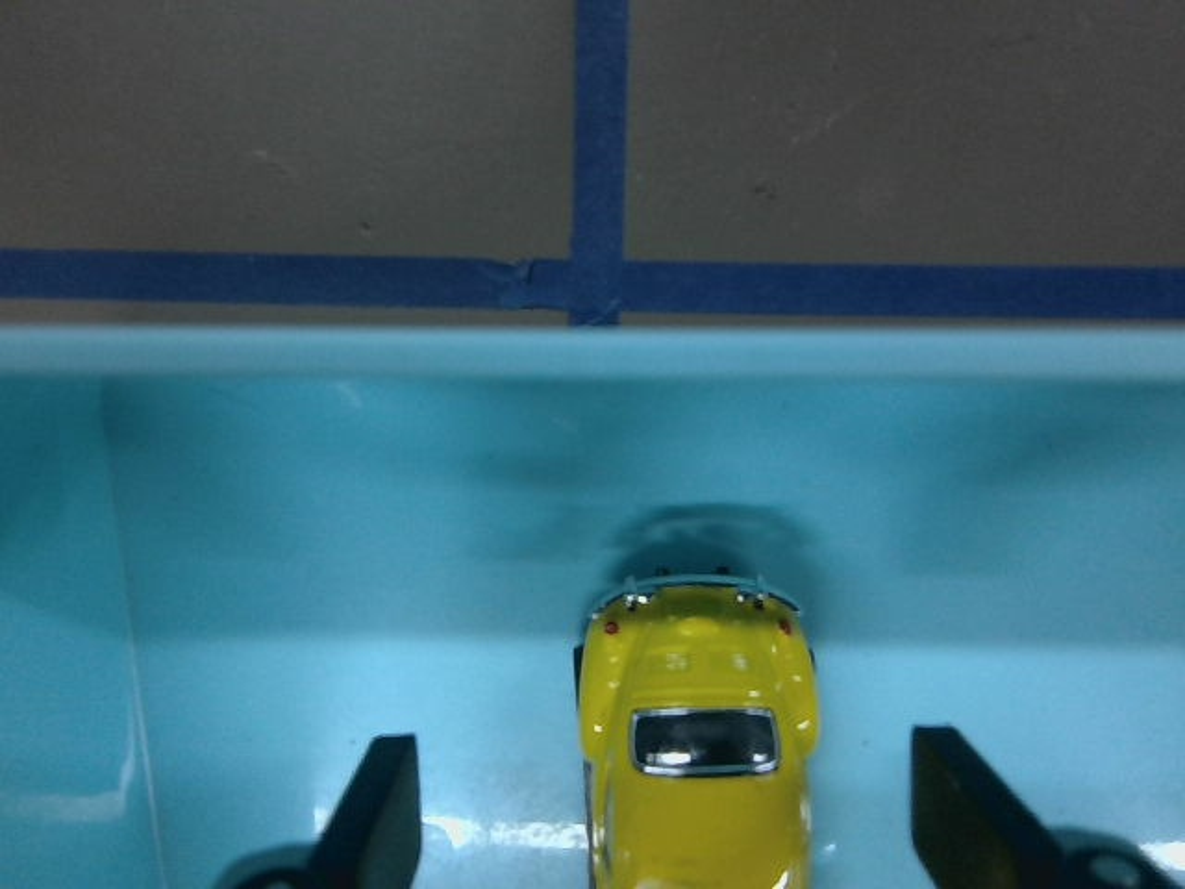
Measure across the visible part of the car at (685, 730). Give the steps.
Real size ≈ 4.4 cm
Edge pixels: (580, 730), (817, 730)
Apparent size = 817 − 580 = 237 px
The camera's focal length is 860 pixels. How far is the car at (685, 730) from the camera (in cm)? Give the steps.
Distance = focal length × real size / apparent size = 860 × 4.4 / 237 = 16.0 cm
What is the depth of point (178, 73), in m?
0.169
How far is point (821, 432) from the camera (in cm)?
17.5
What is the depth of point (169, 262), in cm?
17.6
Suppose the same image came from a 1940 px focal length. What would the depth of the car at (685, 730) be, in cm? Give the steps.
Distance = focal length × real size / apparent size = 1940 × 4.4 / 237 = 36.0 cm
